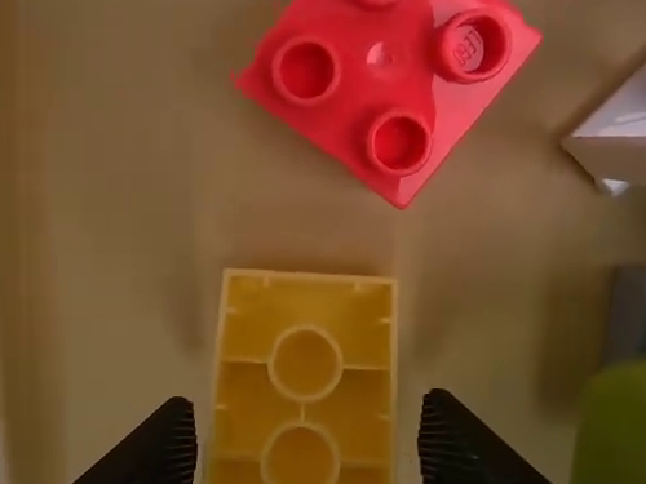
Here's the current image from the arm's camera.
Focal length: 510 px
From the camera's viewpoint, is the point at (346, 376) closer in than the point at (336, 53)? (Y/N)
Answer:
N
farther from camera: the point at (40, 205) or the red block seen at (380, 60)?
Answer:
I think the point at (40, 205).
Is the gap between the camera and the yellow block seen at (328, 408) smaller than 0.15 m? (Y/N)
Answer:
Y
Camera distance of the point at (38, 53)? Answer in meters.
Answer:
Around 0.092 m.
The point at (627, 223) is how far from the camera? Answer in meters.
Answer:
Close to 0.102 m.
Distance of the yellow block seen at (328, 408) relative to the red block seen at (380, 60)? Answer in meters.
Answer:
They're about 0.060 m apart.
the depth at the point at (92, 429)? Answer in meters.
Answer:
I'd estimate 0.115 m.
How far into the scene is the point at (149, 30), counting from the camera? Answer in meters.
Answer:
0.091 m from the camera.
